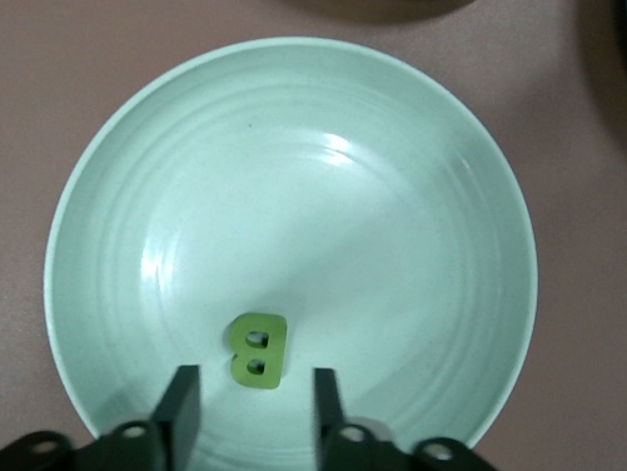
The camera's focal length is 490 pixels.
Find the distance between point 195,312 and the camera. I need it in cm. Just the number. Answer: 21.1
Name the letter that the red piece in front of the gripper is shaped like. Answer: It's a green B, not red.
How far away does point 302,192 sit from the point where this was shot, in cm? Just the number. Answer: 21.4
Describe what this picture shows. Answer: A small green letter B lies on a pale green round plate on a brownish surface, with two black gripper fingers reaching in from the bottom edge.
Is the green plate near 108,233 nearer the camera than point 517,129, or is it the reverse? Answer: green plate near 108,233
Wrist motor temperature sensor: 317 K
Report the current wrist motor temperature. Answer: The wrist motor temperature is 317 K.
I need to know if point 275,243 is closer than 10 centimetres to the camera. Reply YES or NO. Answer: NO
